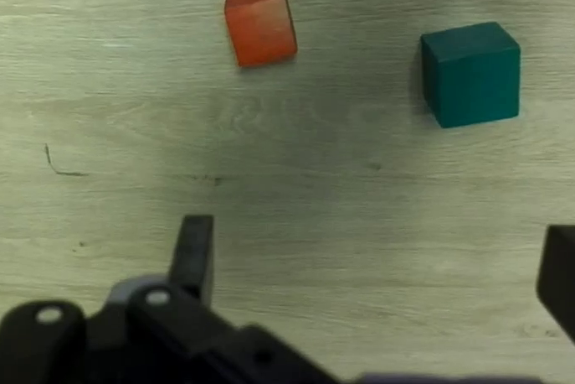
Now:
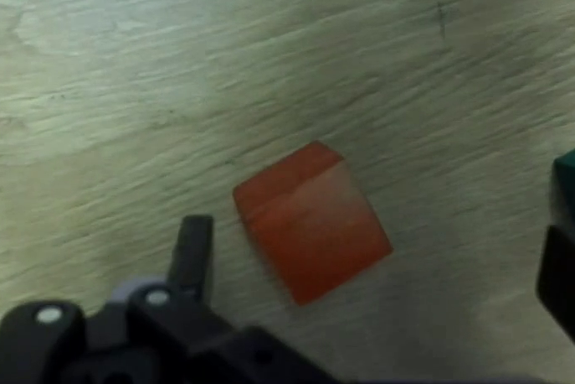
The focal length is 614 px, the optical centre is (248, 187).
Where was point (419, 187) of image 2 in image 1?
[334, 26]
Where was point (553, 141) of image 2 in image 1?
[424, 23]
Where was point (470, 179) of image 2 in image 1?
[366, 30]
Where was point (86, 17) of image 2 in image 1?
out of view
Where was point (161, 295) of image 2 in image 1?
on the gripper
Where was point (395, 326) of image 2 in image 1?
[299, 103]
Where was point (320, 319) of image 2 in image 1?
[257, 85]
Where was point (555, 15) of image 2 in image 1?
out of view
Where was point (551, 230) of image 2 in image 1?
on the gripper
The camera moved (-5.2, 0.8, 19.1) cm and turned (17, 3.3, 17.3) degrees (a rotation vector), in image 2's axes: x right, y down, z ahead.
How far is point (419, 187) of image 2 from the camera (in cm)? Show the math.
Match in image 1: (334, 26)
Lens distortion: small
Without the rotation = (334, 26) rotated by (-17, -3.3, -17.3) degrees = (273, 197)
Shift in x = 273 − 419 = -146 px
Pixels from centre = 273 − 248 = 25 px
Depth = (focal length × move right − pixels from centre × move ahead) / shift = (614 × (-5.2) − 25 × 19.1) / (-146) = (-3192.8 − 477.5) / (-146) = -3670.3 / (-146) = 25.1 cm
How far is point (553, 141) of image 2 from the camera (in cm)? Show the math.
Match in image 1: (424, 23)
Lens distortion: small
Without the rotation = (424, 23) rotated by (-17, -3.3, -17.3) degrees = (353, 170)
Shift in x = 353 − 553 = -200 px
Pixels from centre = 353 − 248 = 105 px
Depth = (focal length × move right − pixels from centre × move ahead) / shift = (614 × (-5.2) − 105 × 19.1) / (-200) = (-3192.8 − 2005.5) / (-200) = -5198.3 / (-200) = 26.0 cm
